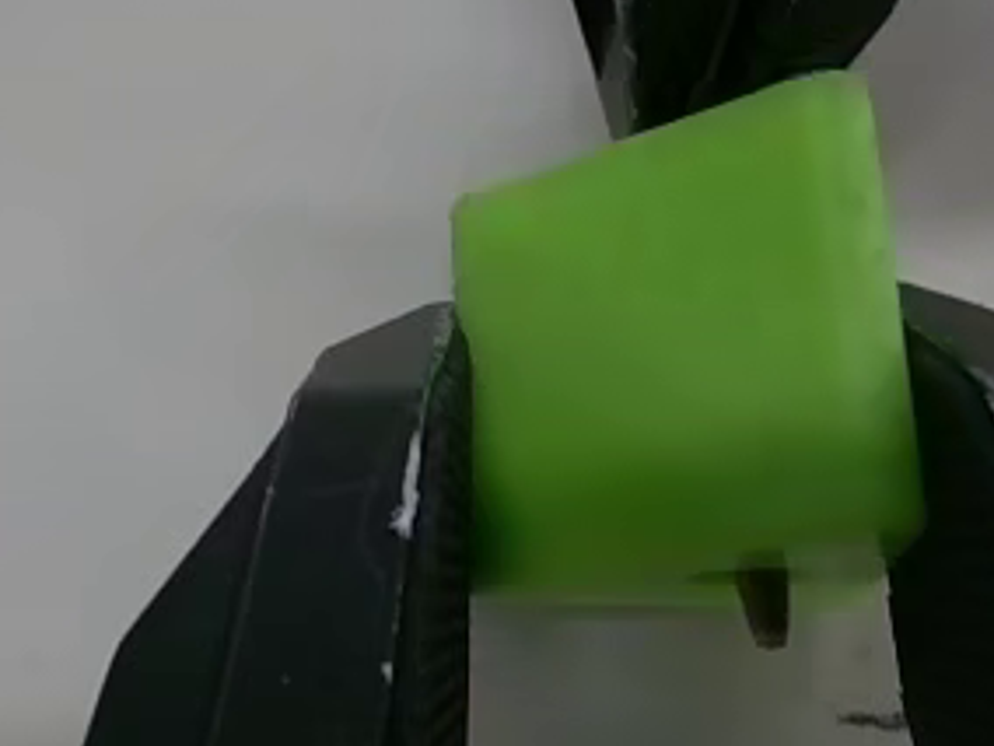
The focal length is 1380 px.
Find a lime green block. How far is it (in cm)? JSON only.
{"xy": [680, 334], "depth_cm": 8.2}
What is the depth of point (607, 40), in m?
0.091
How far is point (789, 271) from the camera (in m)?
0.080
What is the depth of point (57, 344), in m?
0.103
